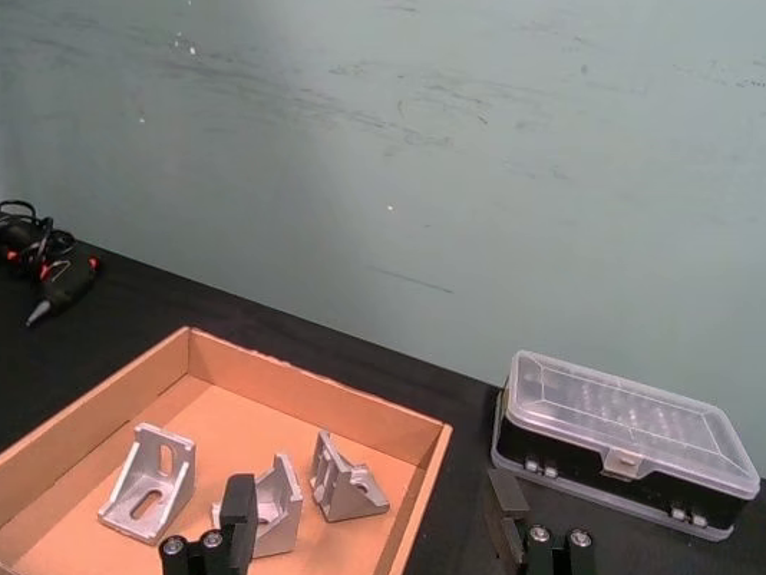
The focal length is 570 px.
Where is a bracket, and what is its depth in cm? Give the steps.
Position in the image: (154, 488)
Endpoints: (131, 537), (176, 434)
Span in the image = sqrt((176 - 131)**2 + (537 - 434)**2) = 112 px
True span ~ 5.6 cm
Depth = focal length * true span / span in the image = 570 * 5.6 / 112 = 28.5 cm
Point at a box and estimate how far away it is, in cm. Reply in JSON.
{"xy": [641, 450], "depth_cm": 35.7}
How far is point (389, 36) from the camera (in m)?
0.662
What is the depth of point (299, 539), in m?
0.310
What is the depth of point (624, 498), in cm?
36.7
